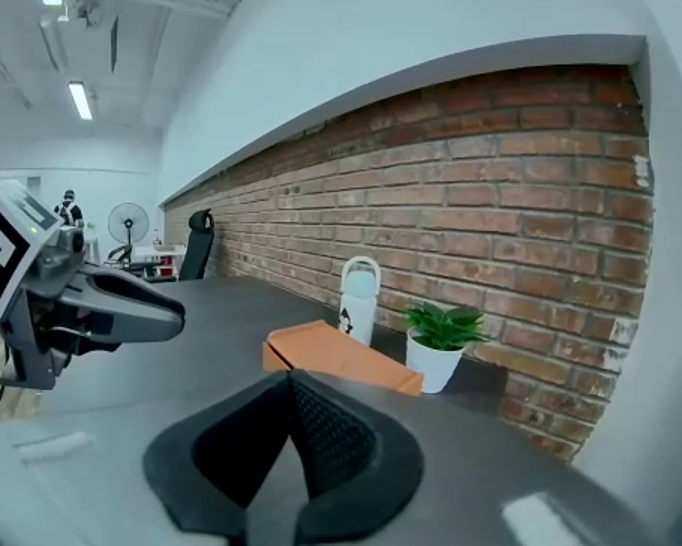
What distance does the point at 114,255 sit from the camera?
281.4cm

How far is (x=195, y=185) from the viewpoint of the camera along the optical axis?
1.83m

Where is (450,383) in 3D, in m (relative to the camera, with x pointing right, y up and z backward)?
(0.235, -0.228, -0.452)

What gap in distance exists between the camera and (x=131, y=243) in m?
3.07

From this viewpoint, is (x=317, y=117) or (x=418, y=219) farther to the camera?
(x=317, y=117)

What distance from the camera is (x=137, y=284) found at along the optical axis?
16.5cm

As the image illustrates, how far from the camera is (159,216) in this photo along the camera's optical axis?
348.3cm

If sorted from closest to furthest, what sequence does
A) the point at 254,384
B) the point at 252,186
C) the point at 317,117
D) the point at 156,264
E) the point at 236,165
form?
the point at 254,384
the point at 317,117
the point at 252,186
the point at 236,165
the point at 156,264

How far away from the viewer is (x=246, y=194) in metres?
1.22

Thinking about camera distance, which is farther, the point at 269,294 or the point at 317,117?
the point at 269,294

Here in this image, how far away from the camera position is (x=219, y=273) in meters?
1.60

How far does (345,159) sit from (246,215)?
0.76 m

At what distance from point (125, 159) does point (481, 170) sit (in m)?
5.35

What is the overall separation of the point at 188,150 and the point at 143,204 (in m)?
2.83

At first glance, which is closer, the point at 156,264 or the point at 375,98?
the point at 375,98

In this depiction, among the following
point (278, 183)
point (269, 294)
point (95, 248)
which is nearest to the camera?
point (269, 294)

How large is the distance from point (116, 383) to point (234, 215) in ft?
4.18

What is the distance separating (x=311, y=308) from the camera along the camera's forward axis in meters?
0.82

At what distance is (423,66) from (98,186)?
5.28 m

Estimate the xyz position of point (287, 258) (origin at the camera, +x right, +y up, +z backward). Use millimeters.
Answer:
(-241, 64, -1003)

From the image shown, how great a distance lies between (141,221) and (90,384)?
179.24 inches

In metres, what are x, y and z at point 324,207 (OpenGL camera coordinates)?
(-0.057, 0.244, -0.832)

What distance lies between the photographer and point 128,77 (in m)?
1.58
